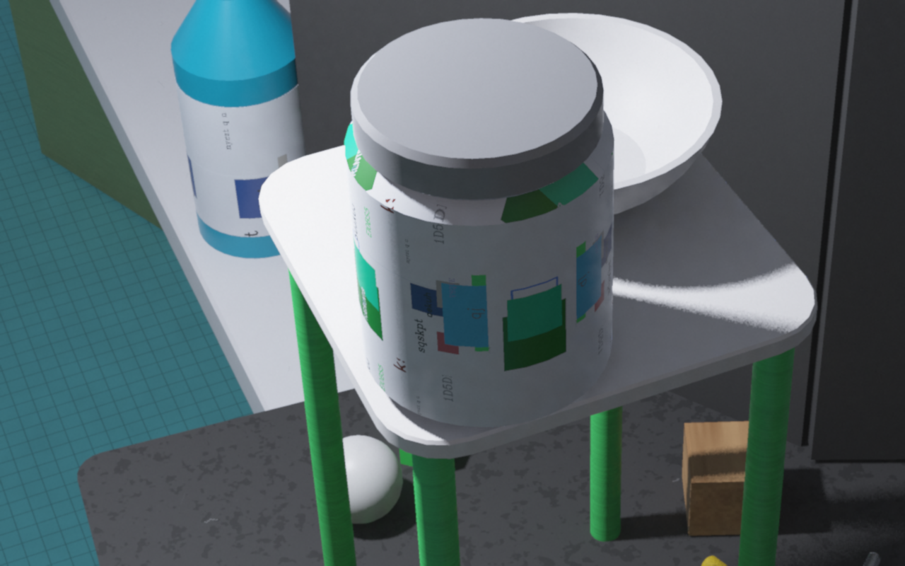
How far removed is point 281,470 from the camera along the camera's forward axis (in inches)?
38.19

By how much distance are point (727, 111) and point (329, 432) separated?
8.64 inches

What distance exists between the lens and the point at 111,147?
93.35 inches

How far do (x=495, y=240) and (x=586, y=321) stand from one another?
54mm

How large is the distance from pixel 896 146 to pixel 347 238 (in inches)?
9.87

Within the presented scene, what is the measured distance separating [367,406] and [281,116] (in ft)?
1.32

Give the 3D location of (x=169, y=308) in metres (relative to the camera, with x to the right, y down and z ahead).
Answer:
(-0.314, 0.029, 2.285)

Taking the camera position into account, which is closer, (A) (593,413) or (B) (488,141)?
(B) (488,141)

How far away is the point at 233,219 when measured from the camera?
1.07 meters

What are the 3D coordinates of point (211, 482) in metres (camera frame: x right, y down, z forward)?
(-0.113, 0.093, 0.966)

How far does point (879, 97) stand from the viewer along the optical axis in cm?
82.1

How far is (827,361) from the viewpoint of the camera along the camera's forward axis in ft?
3.00

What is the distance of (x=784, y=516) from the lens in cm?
93.5

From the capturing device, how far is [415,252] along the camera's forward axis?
59.8cm

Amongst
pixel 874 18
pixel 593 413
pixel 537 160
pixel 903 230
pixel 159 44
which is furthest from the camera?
pixel 159 44

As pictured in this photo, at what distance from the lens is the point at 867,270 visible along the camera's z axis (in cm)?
88.1

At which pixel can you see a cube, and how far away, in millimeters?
(714,476), 904 millimeters

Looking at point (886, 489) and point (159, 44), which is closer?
point (886, 489)

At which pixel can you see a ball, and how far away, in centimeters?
[371,478], 91.7 centimeters
